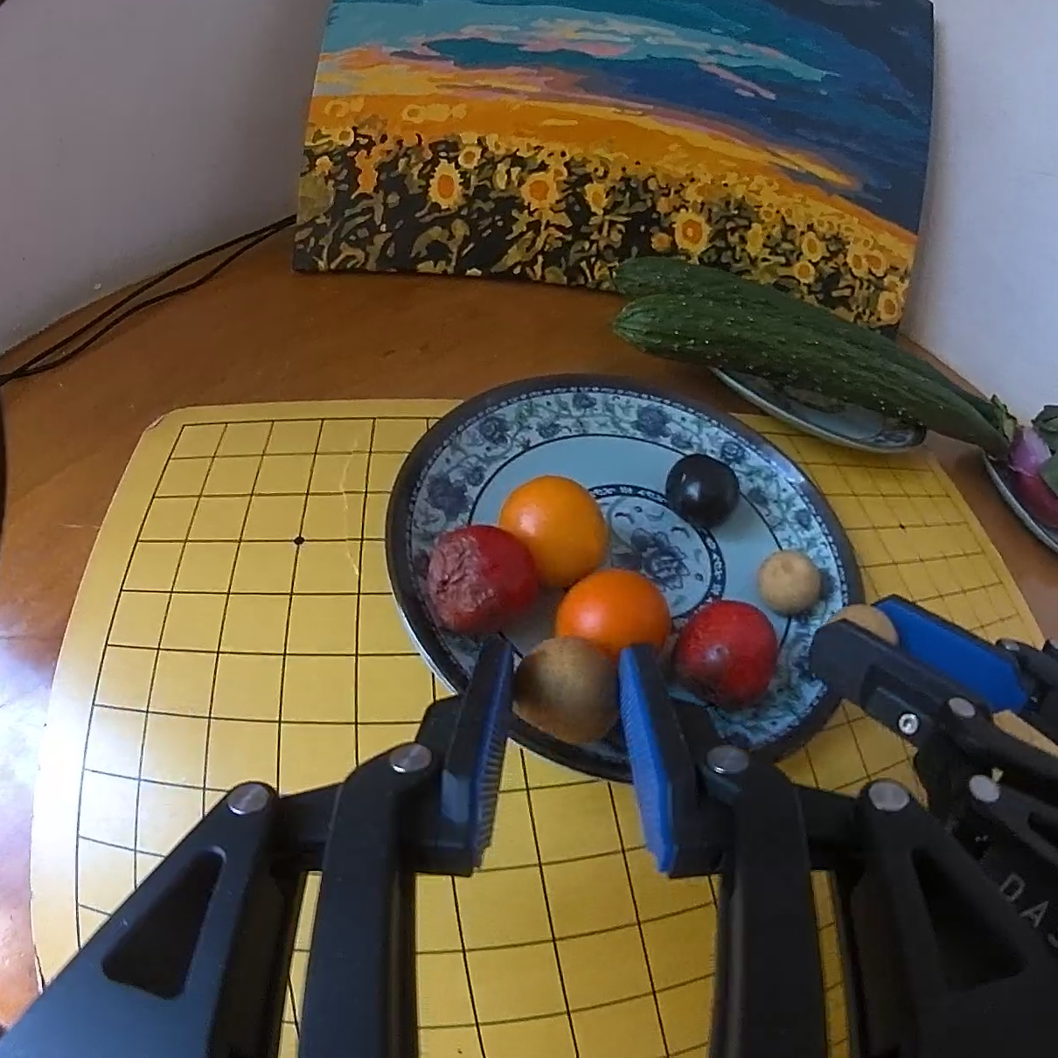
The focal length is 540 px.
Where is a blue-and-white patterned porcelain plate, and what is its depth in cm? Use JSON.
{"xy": [497, 433], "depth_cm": 21.2}
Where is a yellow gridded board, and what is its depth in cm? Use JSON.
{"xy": [234, 621], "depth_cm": 14.9}
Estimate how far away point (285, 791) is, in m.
0.119
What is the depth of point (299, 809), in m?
0.069
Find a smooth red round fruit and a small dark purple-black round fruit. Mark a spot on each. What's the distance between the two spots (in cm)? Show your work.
Smooth red round fruit: at (726, 651), depth ≈ 14.0 cm
Small dark purple-black round fruit: at (702, 490), depth ≈ 19.3 cm
Gap across the image ≈ 4.8 cm
Depth gap = 19.3 - 14.0 = 5.3 cm
Distance = √(gap across the image² + depth gap²) = √(4.8² + 5.3²) = 7.2 cm
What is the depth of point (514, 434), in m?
0.216
